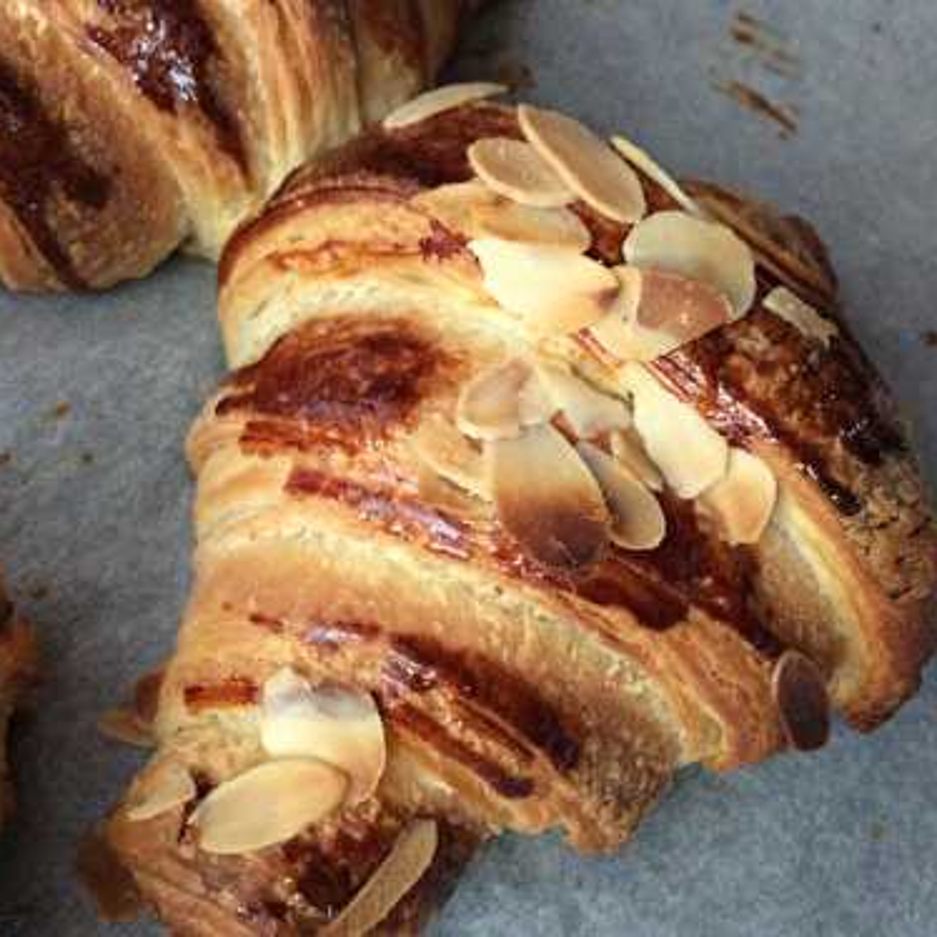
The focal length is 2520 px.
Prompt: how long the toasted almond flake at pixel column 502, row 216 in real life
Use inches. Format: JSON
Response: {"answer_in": 0.9}

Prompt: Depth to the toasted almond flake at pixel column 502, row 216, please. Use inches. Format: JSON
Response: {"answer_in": 12.1}

